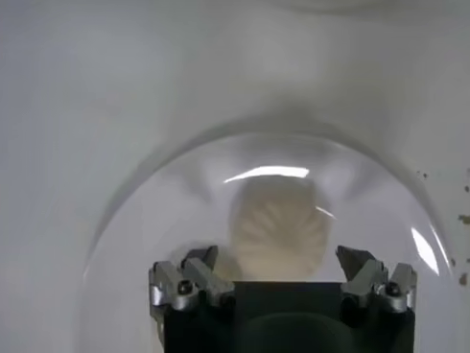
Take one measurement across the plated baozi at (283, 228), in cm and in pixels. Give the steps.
Physical size ≈ 8.9 cm
Opposite edges: (229, 228), (329, 228)
Size in the image = 329 − 229 = 100 px
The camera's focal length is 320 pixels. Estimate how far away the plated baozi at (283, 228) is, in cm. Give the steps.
Distance from the camera = focal length × physical size / size in the image = 320 × 8.9 / 100 = 28.5 cm
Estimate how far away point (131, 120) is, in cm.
27.7
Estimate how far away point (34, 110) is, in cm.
27.1
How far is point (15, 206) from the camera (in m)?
0.267
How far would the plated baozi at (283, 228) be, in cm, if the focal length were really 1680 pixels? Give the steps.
Distance from the camera = focal length × physical size / size in the image = 1680 × 8.9 / 100 = 149.5 cm
